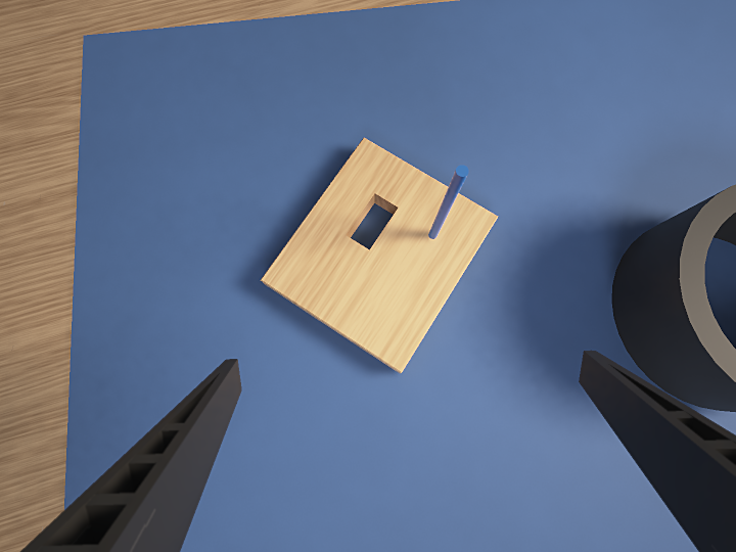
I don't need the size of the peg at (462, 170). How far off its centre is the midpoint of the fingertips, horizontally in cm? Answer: About 6.8 cm.
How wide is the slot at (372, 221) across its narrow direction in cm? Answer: About 1.4 cm.
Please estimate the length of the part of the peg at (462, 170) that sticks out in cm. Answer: About 6.7 cm.
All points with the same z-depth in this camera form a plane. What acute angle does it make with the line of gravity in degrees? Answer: About 77 degrees.
